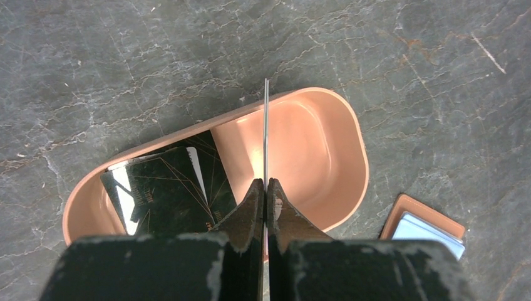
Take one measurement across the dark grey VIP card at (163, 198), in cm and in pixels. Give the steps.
Actual size ~ 5.3 cm
Edge pixels: (119, 216), (199, 184)
Size in pixels = sqrt((199 - 119)**2 + (216 - 184)**2) = 86 px
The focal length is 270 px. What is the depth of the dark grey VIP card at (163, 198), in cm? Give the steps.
Depth = focal length * actual size / size in pixels = 270 * 5.3 / 86 = 16.6 cm
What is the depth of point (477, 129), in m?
0.293
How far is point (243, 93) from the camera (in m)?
0.204
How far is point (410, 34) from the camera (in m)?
0.245
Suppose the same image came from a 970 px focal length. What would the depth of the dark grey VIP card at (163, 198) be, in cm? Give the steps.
Depth = focal length * actual size / size in pixels = 970 * 5.3 / 86 = 59.8 cm
